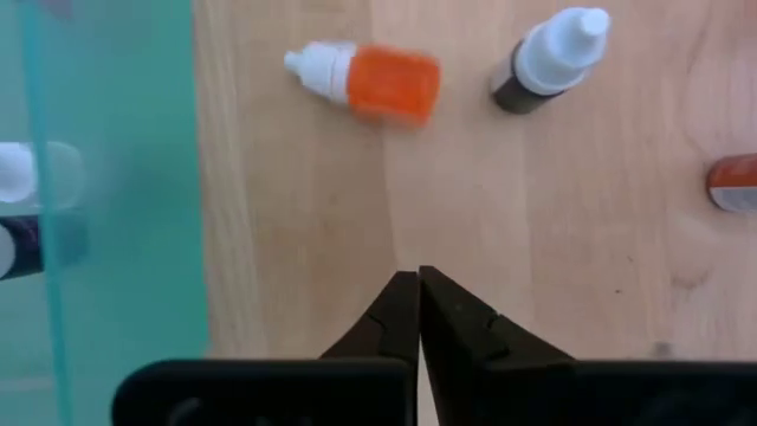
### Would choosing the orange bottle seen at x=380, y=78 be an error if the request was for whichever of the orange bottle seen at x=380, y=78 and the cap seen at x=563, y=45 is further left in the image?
no

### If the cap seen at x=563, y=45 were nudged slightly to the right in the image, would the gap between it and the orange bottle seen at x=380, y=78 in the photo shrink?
no

